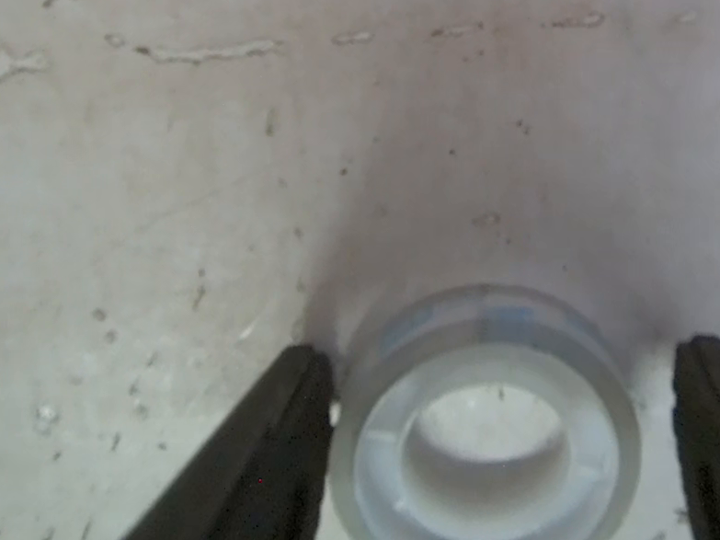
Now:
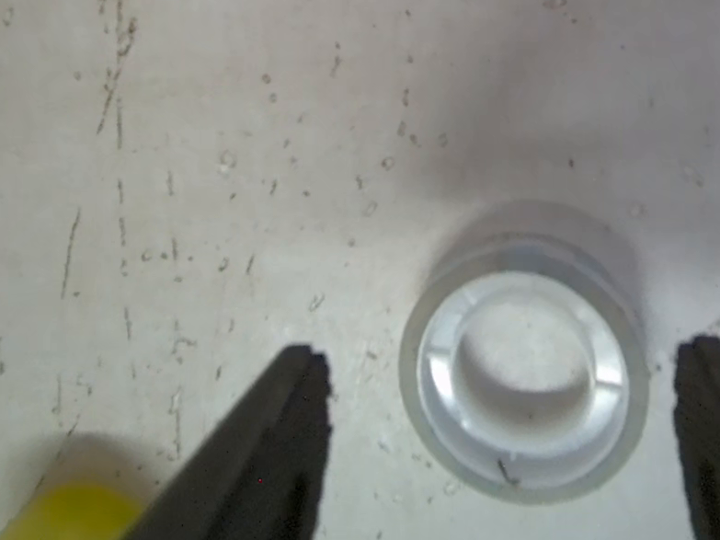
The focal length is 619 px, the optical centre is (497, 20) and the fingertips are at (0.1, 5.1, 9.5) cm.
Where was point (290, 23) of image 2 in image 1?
[131, 245]
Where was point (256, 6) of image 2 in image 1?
[80, 225]
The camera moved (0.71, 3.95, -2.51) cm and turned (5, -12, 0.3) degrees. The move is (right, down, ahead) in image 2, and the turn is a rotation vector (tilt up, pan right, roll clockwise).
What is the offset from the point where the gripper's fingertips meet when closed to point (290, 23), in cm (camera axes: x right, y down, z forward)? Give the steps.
In image 1: (131, 245)
Lens distortion: small
Without the rotation = (131, 245) rotated by (-5, 12, -0.3) degrees = (281, 285)
Shift in y = 285 − 23 = 262 px
Pixels from centre = 285 − 20 = 265 px
Depth = (focal length × move down − pixels from centre × move ahead) / shift = (619 × 3.95 − 265 × (-2.51)) / 262 = (2445.05 − (-665.15)) / 262 = 3110.2 / 262 = 11.9 cm
Right of the camera = (x − centre x) × depth / focal length = (290 − 497) × 11.9 / 619 = -4.0 cm
Down from the camera = (y − centre y) × depth / focal length = (23 − 20) × 11.9 / 619 = 0.1 cm
Offset = (right, down, depth) − fingertips = (-4.0, 0.1, 11.9) − (0.1, 5.1, 9.5) = (-4.1, -5.0, 2.4) cm
Between the fingers? no
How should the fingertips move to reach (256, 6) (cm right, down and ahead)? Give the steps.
In image 1: (80, 225)
Lens distortion: small
Without the rotation = (80, 225) rotated by (-5, 12, -0.3) degrees = (239, 263)
Shift in y = 263 − 6 = 257 px
Pixels from centre = 263 − 20 = 243 px
Depth = (focal length × move down − pixels from centre × move ahead) / shift = (619 × 3.95 − 243 × (-2.51)) / 257 = (2445.05 − (-609.93)) / 257 = 3054.98 / 257 = 11.9 cm
Right of the camera = (x − centre x) × depth / focal length = (256 − 497) × 11.9 / 619 = -4.6 cm
Down from the camera = (y − centre y) × depth / focal length = (6 − 20) × 11.9 / 619 = -0.3 cm
Offset = (right, down, depth) − fingertips = (-4.6, -0.3, 11.9) − (0.1, 5.1, 9.5) = (-4.7, -5.4, 2.4) cm
Between the fingers? no
